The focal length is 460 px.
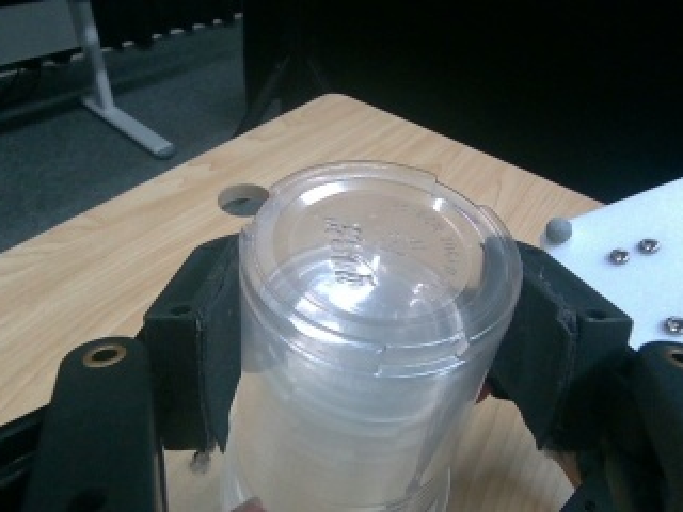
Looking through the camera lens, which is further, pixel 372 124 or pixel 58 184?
pixel 58 184

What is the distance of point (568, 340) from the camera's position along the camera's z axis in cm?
7.2

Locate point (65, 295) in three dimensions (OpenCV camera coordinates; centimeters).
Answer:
(-19.7, 2.8, 32.1)

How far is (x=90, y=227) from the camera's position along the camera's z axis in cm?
37.5

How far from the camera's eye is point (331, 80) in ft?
4.447

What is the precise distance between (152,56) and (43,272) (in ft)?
6.704

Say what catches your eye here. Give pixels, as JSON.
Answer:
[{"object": "top clear plastic cup", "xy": [372, 310]}]

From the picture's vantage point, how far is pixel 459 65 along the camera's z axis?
1031 mm

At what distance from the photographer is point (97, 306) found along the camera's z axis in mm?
319

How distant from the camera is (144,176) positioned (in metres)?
1.400

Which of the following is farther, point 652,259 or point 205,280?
point 652,259

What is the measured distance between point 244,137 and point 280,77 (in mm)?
1062

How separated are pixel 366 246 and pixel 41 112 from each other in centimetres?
193.3

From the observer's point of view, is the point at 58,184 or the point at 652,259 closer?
the point at 652,259

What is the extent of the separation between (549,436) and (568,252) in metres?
0.074

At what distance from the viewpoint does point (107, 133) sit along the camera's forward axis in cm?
155.5

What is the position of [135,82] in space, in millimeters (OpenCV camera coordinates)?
(-845, -714, 1860)

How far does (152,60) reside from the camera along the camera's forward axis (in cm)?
202.5
